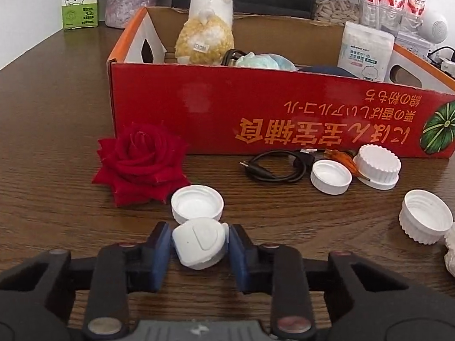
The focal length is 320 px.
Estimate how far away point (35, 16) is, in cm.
64.1
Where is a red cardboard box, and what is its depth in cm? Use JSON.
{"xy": [290, 104], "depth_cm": 21.4}
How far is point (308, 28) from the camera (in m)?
0.399
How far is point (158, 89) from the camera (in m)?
0.203
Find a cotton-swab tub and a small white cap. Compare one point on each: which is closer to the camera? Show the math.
Cotton-swab tub: pixel (365, 53), depth ≈ 34.1 cm
Small white cap: pixel (201, 245), depth ≈ 15.2 cm
Compare the depths: 15.2 < 34.1
Closer to the camera: small white cap
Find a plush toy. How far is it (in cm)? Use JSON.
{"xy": [205, 29], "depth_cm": 27.2}
